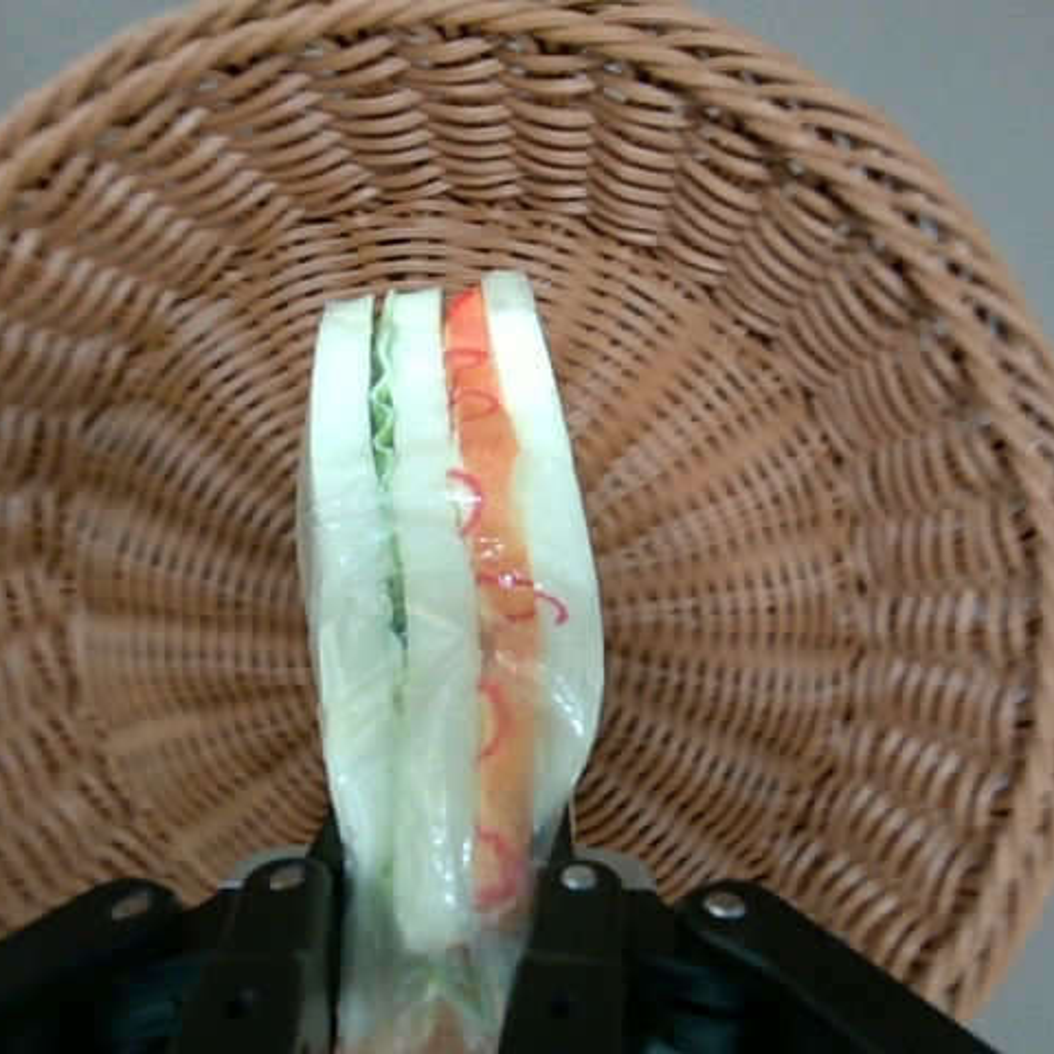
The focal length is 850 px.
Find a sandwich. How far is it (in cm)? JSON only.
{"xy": [446, 657], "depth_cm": 13.7}
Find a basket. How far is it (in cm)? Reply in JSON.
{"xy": [870, 547], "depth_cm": 21.6}
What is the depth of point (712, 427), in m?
0.215
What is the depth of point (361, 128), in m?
0.193
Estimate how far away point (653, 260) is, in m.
0.215
